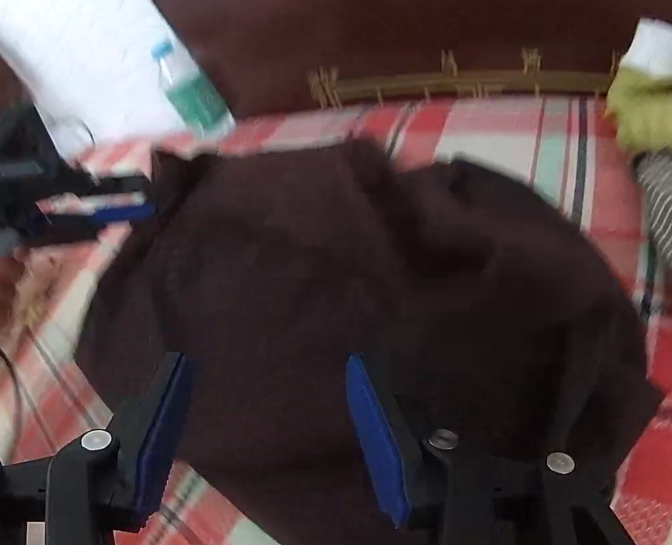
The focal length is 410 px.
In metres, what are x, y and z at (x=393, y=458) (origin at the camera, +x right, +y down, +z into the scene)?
(0.012, 0.036, 0.074)

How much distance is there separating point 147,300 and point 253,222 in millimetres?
107

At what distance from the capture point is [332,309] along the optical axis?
0.773 ft

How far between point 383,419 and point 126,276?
317mm

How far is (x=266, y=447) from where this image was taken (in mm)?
195

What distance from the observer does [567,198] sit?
212 millimetres

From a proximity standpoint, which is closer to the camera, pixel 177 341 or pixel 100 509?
pixel 100 509

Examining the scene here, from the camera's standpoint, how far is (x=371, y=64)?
351 millimetres

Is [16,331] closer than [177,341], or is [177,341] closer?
[177,341]

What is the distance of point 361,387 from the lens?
0.101 m

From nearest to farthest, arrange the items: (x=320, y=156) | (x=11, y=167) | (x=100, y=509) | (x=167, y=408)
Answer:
(x=100, y=509)
(x=167, y=408)
(x=11, y=167)
(x=320, y=156)

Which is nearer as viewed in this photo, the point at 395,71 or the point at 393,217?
the point at 393,217

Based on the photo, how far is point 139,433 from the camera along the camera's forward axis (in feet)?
0.240

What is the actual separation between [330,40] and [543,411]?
0.352 meters

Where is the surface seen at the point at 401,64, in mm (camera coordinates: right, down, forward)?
(66, -187, 337)

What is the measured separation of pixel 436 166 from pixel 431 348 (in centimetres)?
12.8

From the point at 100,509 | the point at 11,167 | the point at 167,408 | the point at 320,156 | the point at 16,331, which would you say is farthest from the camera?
the point at 16,331

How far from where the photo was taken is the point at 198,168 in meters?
0.368

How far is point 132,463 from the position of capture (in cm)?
6.5

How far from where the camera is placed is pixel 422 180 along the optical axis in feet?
0.852

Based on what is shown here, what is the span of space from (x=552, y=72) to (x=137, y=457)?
361mm

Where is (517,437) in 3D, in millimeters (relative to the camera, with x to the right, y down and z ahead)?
(81, 72, 156)

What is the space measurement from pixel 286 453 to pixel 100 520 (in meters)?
0.149
